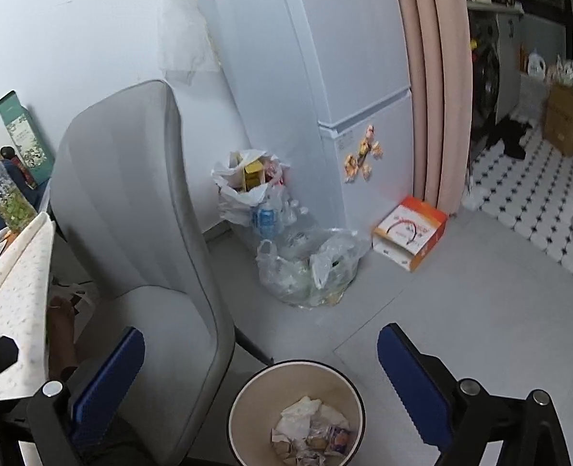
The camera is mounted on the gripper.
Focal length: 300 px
Let me know the depth of the point at (272, 354). (in centimeters) Return JSON. -> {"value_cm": 96.2}
I want to know how far the point at (111, 305) is from the camera. (in centimeters) Return JSON. -> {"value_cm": 68.1}
Could you check if the point at (270, 328) is closer to the camera than 200 cm? Return JSON. -> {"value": true}
Which is closer: the point at (83, 332), the point at (283, 230)? Return JSON. -> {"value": "point at (83, 332)"}
in the picture how much farther away the point at (316, 326) is than the point at (306, 420)
(in centimeters) Return JSON. -> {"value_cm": 41.2}
